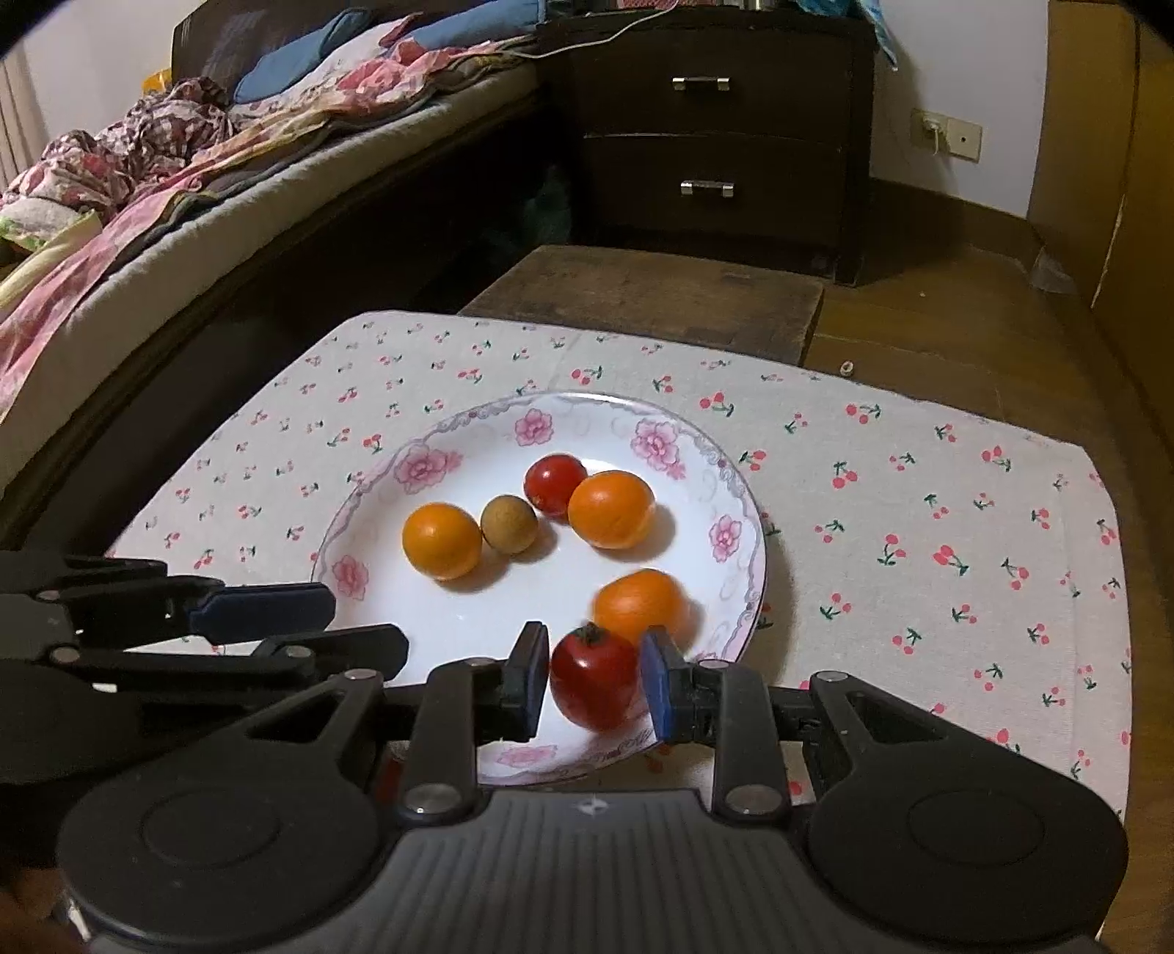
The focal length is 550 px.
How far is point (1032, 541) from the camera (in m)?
0.21
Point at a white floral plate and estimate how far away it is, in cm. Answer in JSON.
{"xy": [478, 455], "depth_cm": 27.3}
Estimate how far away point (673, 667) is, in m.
0.11
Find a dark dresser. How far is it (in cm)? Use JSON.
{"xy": [719, 130], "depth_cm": 74.3}
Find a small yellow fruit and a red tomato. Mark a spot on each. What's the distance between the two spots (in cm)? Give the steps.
Small yellow fruit: at (507, 518), depth ≈ 23.0 cm
Red tomato: at (556, 475), depth ≈ 23.9 cm
Gap across the image ≈ 2.8 cm
Depth gap = 23.9 - 23.0 = 0.9 cm
Distance = √(gap across the image² + depth gap²) = √(2.8² + 0.9²) = 2.9 cm
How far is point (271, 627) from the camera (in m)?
0.17
